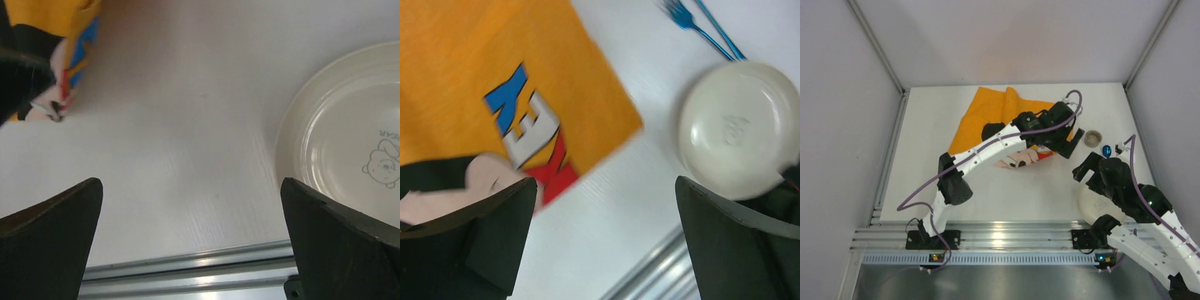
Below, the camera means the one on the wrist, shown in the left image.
Depth of the cream plate at pixel 368,147 from the viewer?
(A) 271 millimetres
(B) 158 millimetres
(C) 463 millimetres
(A) 271 millimetres
how much left or right till im lined up with the cream plate at pixel 368,147
(A) right by 157 millimetres
(B) left by 157 millimetres
(A) right by 157 millimetres
